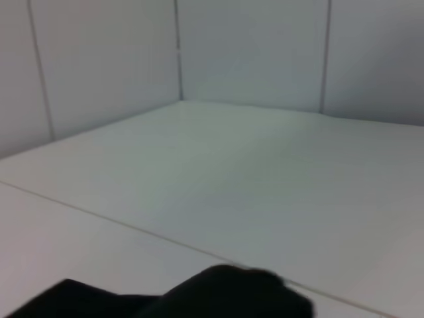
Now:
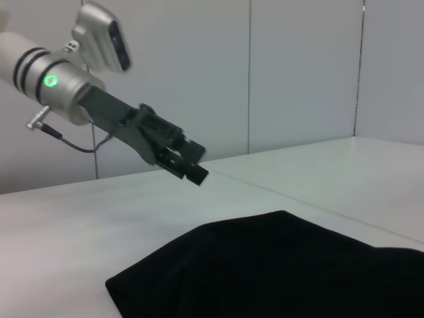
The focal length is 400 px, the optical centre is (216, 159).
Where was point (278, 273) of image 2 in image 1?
out of view
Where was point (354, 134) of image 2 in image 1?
[181, 98]
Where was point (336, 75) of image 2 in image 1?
[150, 33]
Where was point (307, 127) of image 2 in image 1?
[125, 98]
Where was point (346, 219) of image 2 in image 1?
[154, 242]
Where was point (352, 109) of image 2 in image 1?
[174, 72]
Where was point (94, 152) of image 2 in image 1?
out of view
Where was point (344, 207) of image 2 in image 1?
[155, 218]
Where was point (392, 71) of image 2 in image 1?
[209, 27]
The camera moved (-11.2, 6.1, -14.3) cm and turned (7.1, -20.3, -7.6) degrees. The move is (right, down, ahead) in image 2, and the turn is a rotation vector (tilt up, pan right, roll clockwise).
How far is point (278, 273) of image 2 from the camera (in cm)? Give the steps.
Match in image 1: out of view, so can't triangulate
Estimated depth ≈ 41.9 cm
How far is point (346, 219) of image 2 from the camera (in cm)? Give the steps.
Match in image 1: (154, 242)
Lens distortion: small
Corrected for the turn = (154, 242) rotated by (-7.1, 20.3, 7.6) degrees = (283, 296)
Shift in y = 296 − 219 = 77 px
Pixels from centre = 296 − 159 = 137 px
Depth = (focal length × move down − pixels from centre × move ahead) / shift = (400 × 6.1 − 137 × (-14.3)) / 77 = (2440 − (-1959.1)) / 77 = 4399.1 / 77 = 57.1 cm
